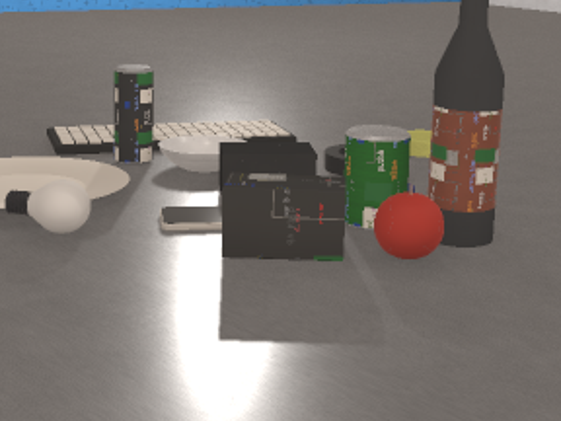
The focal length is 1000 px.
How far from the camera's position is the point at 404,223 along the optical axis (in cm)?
99.9

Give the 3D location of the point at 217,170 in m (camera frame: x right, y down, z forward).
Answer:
(-0.086, -0.055, 1.374)

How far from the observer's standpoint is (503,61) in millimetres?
2648

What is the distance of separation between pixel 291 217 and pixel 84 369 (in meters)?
0.305

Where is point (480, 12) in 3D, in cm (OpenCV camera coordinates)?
(21.0, -20.8, 102.9)

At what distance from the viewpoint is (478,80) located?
3.366 ft

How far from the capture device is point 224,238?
1.025 meters

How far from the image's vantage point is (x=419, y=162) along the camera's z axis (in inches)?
57.48

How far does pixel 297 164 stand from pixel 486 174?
27.9cm

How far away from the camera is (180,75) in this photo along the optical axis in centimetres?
221.6

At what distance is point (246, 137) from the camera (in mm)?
1533

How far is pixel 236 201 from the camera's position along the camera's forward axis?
101.4 centimetres

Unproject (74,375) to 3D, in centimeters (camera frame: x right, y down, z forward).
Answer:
(-15.1, 12.1, 76.9)

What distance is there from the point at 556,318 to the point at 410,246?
178 millimetres

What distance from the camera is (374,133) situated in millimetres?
1110
